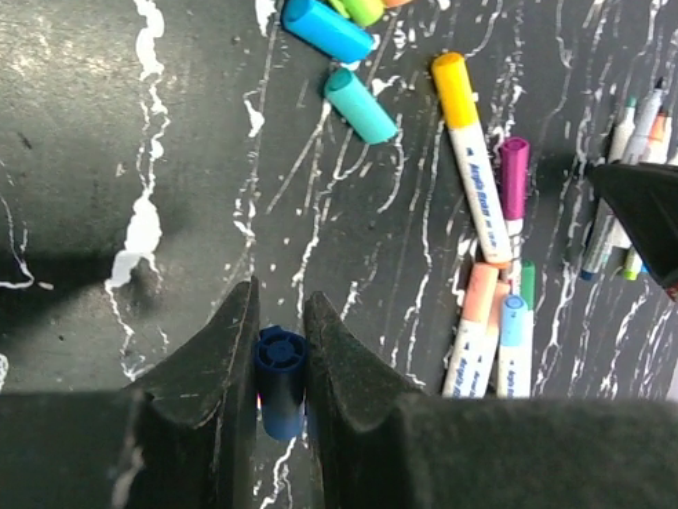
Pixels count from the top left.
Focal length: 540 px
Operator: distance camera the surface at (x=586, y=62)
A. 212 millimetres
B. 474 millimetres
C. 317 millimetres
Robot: C
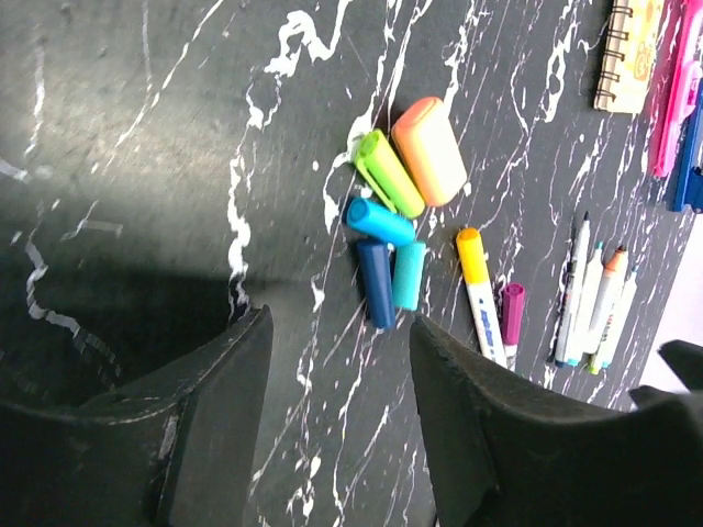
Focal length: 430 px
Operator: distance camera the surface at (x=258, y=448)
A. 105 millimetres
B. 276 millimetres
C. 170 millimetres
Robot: C
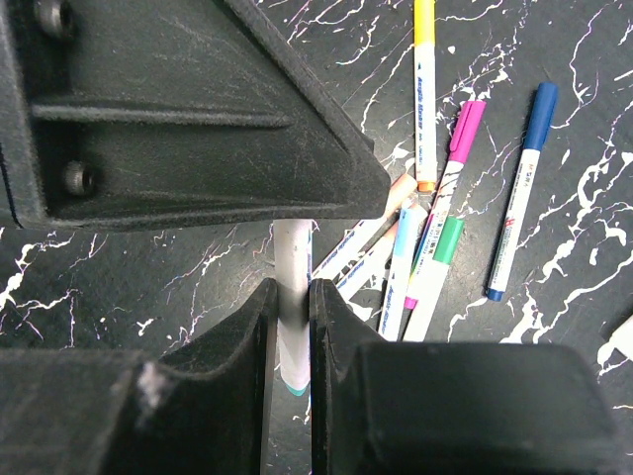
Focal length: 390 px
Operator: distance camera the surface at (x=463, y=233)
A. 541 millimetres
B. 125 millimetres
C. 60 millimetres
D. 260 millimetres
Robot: D
